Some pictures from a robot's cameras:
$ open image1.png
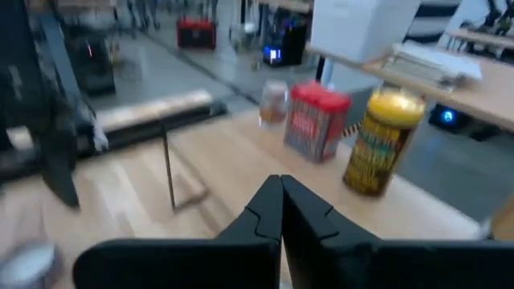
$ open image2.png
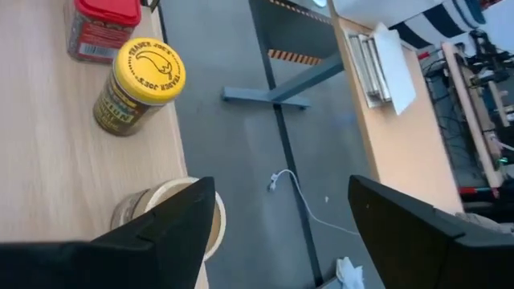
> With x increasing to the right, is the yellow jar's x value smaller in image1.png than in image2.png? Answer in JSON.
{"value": "no"}
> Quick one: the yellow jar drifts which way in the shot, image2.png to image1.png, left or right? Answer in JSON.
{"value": "right"}
